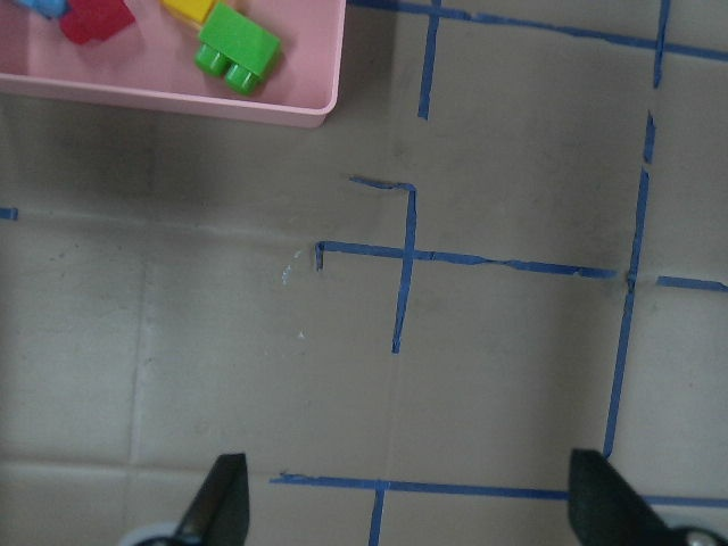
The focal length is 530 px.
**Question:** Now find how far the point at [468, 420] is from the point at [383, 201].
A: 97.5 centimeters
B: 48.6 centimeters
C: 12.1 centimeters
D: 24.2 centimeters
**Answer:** D

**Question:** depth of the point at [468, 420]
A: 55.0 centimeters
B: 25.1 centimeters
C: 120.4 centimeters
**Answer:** A

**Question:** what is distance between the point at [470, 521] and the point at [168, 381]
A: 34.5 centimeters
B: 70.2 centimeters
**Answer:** A

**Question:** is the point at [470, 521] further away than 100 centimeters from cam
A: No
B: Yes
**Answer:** A

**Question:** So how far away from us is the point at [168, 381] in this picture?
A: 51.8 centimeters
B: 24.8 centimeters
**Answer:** A

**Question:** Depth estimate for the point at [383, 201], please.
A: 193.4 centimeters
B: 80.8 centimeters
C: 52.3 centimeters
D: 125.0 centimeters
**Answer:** C

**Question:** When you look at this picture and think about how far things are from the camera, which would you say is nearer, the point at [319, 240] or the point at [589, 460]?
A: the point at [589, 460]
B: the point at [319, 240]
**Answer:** A

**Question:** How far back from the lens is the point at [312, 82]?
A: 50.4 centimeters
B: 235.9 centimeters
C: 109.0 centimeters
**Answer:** A

